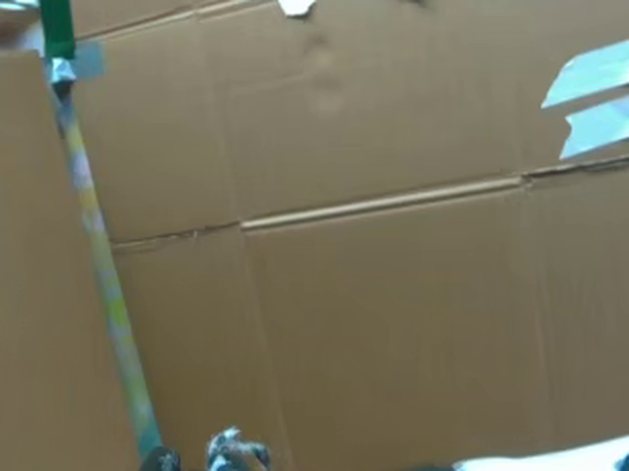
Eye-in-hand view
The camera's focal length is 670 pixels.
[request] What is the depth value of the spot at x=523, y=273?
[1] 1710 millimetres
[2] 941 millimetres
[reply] [2]
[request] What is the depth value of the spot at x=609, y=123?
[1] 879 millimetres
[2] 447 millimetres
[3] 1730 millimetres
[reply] [1]
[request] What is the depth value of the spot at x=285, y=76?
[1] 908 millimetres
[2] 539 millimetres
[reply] [1]
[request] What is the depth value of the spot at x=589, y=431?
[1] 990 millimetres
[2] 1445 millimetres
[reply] [1]
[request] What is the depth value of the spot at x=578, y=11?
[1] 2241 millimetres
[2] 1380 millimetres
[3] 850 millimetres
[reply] [3]
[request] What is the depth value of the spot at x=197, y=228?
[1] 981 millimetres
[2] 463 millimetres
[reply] [1]
